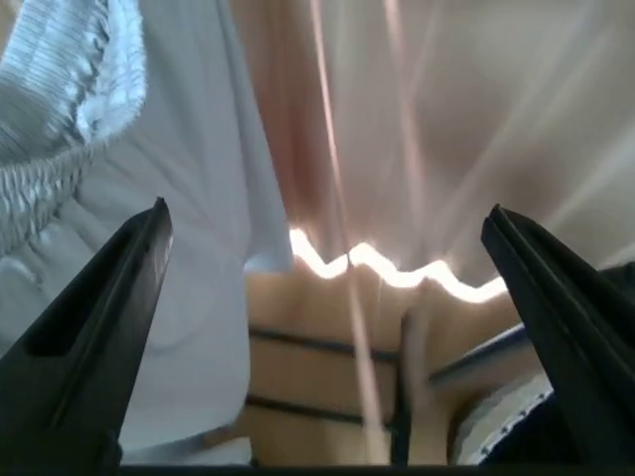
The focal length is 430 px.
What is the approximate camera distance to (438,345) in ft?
3.44

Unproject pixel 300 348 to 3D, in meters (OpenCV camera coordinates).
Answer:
(-0.041, 0.264, 1.028)

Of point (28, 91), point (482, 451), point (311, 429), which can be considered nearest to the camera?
point (28, 91)

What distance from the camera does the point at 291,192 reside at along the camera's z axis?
1001 mm

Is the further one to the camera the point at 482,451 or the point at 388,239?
the point at 388,239

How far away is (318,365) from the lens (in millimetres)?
1018

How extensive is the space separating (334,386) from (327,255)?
12.57 inches

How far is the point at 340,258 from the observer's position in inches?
43.57

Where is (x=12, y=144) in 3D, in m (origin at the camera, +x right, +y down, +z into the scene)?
(-0.156, -0.048, 0.211)

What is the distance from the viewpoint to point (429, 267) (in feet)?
3.64

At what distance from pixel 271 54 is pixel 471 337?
802mm

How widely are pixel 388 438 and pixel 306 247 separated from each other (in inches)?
19.18

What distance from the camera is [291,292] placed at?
3.512 feet

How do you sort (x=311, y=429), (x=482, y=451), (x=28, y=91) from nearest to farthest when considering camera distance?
(x=28, y=91) → (x=482, y=451) → (x=311, y=429)

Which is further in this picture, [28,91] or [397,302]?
[397,302]

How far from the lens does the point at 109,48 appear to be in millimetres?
250

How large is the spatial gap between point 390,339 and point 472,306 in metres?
0.23

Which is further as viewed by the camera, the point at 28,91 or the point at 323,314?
the point at 323,314

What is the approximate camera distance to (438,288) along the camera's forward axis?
3.592 feet

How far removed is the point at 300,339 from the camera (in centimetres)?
103.5

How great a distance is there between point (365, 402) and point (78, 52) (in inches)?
36.74

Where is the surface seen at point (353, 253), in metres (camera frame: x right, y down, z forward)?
(0.092, 0.039, 1.114)

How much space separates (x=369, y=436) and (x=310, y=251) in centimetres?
45.7
